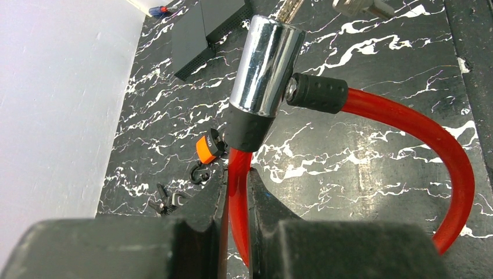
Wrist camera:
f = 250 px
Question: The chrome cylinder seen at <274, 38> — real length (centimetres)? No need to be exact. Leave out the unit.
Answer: 4

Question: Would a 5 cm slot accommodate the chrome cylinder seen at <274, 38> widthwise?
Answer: yep

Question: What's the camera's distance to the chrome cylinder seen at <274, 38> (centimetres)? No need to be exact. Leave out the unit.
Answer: 10

